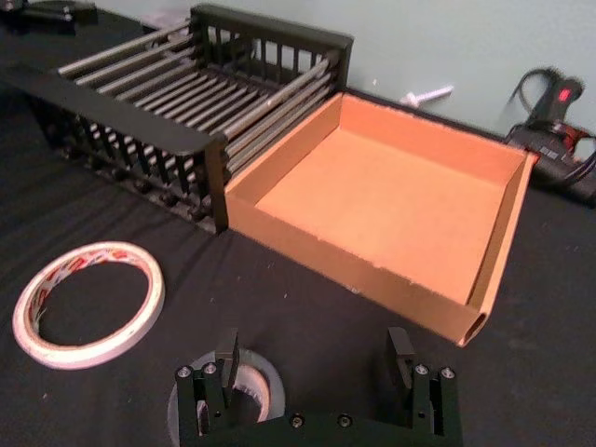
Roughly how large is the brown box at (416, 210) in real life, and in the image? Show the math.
Physical size ≈ 20.0 cm
Edges: (280, 141), (505, 255)
Size in the image = √((505 - 280)² + (255 - 141)²) = 252 px
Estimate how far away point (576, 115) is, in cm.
38.3
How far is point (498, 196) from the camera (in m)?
0.35
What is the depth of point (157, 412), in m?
0.20
